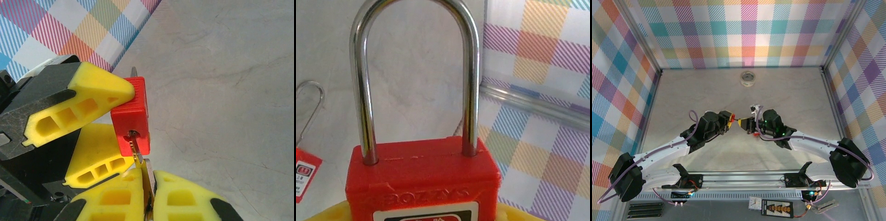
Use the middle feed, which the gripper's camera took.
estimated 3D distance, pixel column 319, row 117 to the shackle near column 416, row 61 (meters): 0.191
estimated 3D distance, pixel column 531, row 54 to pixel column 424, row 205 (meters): 0.721
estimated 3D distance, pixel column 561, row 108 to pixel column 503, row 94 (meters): 0.167
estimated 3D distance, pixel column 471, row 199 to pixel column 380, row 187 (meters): 0.023
